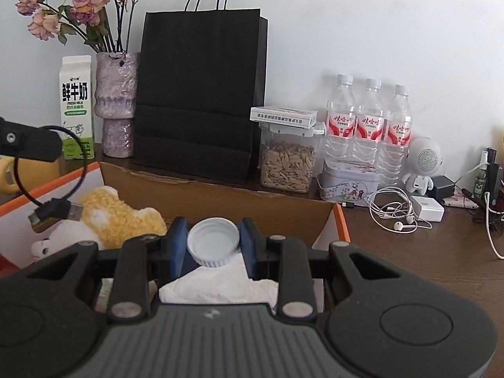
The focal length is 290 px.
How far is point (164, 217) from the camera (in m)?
0.39
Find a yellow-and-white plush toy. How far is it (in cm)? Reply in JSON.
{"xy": [111, 218], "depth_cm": 25.7}
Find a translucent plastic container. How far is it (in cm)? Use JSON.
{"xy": [289, 149], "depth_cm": 51.1}
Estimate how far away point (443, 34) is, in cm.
44.6
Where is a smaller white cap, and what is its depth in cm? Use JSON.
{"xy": [342, 78], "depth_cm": 52.7}
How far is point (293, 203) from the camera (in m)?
0.33
